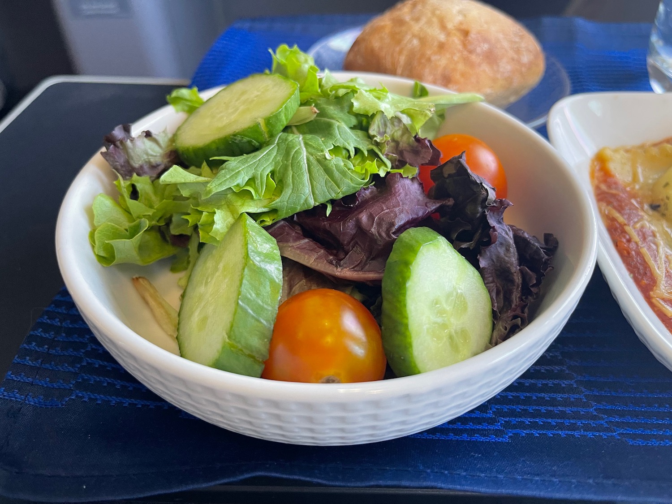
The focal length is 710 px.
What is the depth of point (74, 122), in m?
0.310
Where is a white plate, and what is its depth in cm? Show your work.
Pixel: (517, 109)
Endpoints: (312, 46), (564, 96)
Apparent size = sqrt((564 - 312)**2 + (96 - 46)**2) = 257 px
Actual size ~ 11.7 cm
Depth = focal length * actual size / apparent size = 710 * 11.7 / 257 = 32.3 cm
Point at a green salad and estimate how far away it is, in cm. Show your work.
Pixel: (318, 226)
Endpoints: (103, 156), (540, 280)
Apparent size = sqrt((540 - 103)**2 + (280 - 156)**2) = 454 px
Actual size ~ 12.1 cm
Depth = focal length * actual size / apparent size = 710 * 12.1 / 454 = 18.9 cm
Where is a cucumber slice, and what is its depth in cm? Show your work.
Pixel: (232, 301)
Endpoints: (216, 367), (251, 219)
Apparent size = sqrt((251 - 216)**2 + (367 - 219)**2) = 152 px
Actual size ~ 3.4 cm
Depth = focal length * actual size / apparent size = 710 * 3.4 / 152 = 15.9 cm
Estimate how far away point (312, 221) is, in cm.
19.2
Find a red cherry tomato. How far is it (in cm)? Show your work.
Pixel: (325, 340)
Endpoints: (271, 338), (381, 342)
Apparent size = sqrt((381 - 271)**2 + (342 - 338)**2) = 110 px
Actual size ~ 2.6 cm
Depth = focal length * actual size / apparent size = 710 * 2.6 / 110 = 16.8 cm
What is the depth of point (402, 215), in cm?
18.4
